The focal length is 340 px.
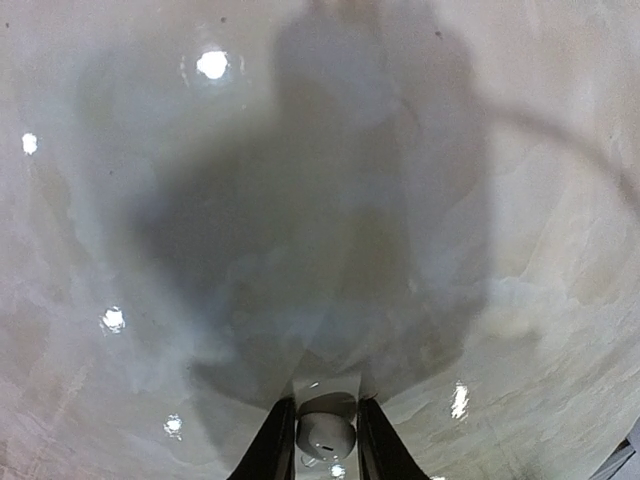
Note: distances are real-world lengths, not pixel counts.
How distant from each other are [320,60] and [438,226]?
0.042 m

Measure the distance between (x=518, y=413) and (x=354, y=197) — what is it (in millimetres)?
119

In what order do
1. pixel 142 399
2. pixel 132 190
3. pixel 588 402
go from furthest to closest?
1. pixel 588 402
2. pixel 142 399
3. pixel 132 190

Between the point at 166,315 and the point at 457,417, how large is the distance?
103mm

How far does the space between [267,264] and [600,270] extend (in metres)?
0.102

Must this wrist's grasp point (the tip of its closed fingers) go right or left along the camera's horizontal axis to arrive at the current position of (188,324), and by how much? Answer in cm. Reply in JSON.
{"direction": "left", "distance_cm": 3.4}

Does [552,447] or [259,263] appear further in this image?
[552,447]

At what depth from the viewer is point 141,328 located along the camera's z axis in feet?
0.253

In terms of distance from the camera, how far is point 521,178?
0.225 feet

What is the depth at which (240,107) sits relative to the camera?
0.191 ft

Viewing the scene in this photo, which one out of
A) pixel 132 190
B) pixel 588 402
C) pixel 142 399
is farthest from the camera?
pixel 588 402

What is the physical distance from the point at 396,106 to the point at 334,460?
3.93 inches

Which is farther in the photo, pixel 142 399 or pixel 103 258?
pixel 142 399

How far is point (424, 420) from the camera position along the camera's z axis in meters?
0.104

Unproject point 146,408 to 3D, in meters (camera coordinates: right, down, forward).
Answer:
(-0.056, 0.055, 0.091)

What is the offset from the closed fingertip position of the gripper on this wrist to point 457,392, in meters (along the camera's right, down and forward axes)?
(0.044, -0.002, 0.005)

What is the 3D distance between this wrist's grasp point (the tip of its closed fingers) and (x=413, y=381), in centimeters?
2.8

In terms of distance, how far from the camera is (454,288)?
0.080m

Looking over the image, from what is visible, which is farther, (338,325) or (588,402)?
(588,402)

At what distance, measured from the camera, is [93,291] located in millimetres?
71

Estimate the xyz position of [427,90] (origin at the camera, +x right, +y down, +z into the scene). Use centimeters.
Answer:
(2.0, -2.8, 5.9)

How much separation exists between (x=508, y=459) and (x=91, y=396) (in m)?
0.192

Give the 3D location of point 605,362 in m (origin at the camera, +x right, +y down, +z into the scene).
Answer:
(0.128, 0.056, 0.109)

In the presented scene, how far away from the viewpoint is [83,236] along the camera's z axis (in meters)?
0.065

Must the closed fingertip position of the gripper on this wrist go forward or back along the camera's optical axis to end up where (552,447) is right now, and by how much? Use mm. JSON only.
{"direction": "forward", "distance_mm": 47}

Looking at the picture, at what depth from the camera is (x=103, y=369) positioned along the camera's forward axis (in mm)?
83

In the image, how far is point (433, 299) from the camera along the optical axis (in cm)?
8.0
